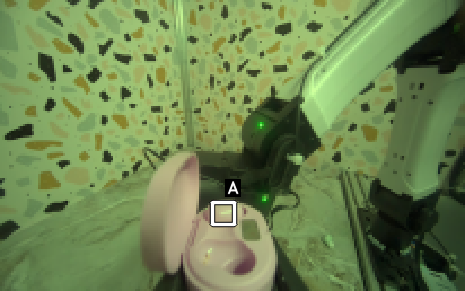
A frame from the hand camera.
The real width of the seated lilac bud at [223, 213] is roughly 13 millimeters.
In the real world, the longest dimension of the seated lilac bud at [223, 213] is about 20 millimeters.
